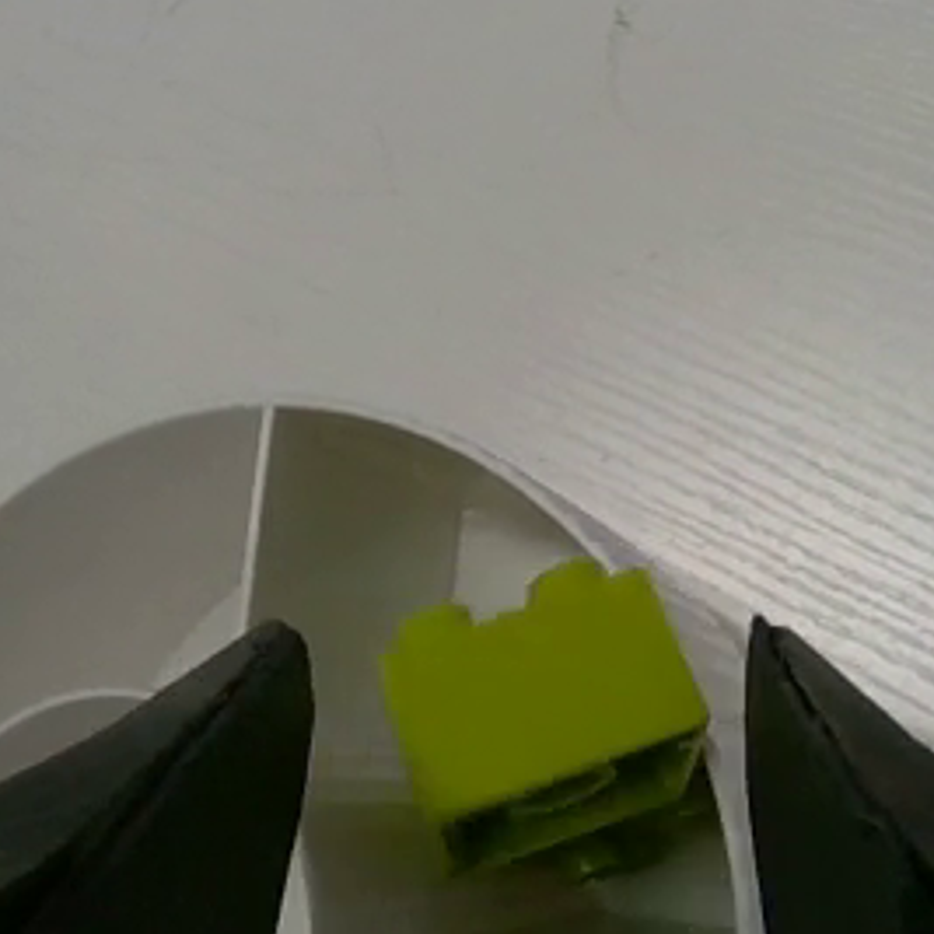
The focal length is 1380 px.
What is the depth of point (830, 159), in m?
0.276
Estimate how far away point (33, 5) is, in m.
0.356
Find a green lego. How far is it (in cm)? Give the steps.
Location: (547, 715)
Edges: (412, 777), (694, 683)
Apparent size = √((694 - 412)² + (777 - 683)²) = 297 px
True size ≈ 3.7 cm
Depth = focal length · true size / apparent size = 1380 · 3.7 / 297 = 17.2 cm
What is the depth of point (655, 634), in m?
0.173
